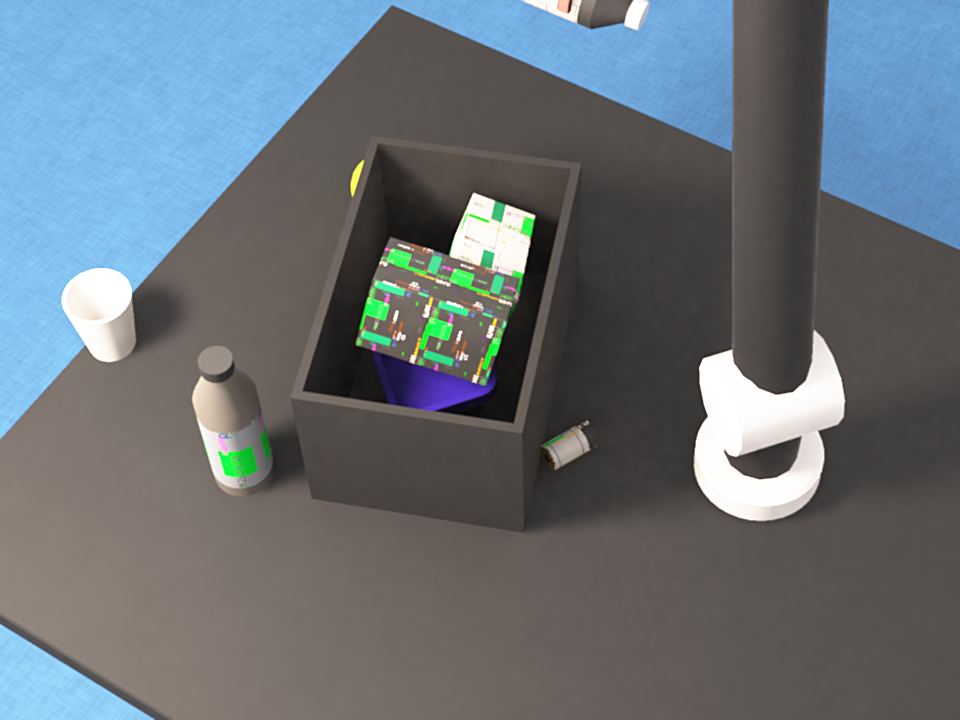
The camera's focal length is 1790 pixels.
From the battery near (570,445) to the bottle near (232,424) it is 31cm.
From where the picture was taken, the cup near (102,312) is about 176cm away.
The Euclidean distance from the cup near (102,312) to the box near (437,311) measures 40cm.
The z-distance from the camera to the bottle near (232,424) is 156cm.
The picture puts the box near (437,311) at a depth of 154cm.
